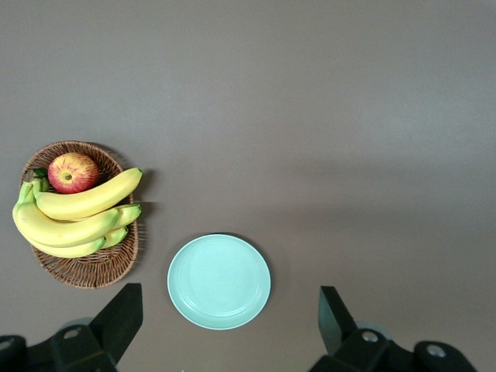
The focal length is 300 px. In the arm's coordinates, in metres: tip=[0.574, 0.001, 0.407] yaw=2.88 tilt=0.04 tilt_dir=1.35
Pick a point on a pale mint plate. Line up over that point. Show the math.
Pale mint plate: at (219, 275)
Going straight down, the gripper lands at: (244, 194)
Error right in the image ≈ -0.053 m
Error up in the image ≈ -0.162 m
Image right, in the arm's axes = (cos(yaw), sin(yaw)) = (cos(2.88), sin(2.88)) = (-0.966, 0.259)
Image up, in the arm's axes = (-sin(yaw), cos(yaw)) = (-0.259, -0.966)
Move = error right × image right + error up × image up = -0.053 × (-0.966, 0.259) + (-0.162) × (-0.259, -0.966) = (0.093, 0.143) m
Goal = tip + move = (0.574, 0.001) + (0.093, 0.143) = (0.667, 0.144) m
Distance to move = √(0.093² + 0.143²) = 0.171 m
Lined up before the move (within 0.02 m)? 0.171 ≥ 0.02, so no
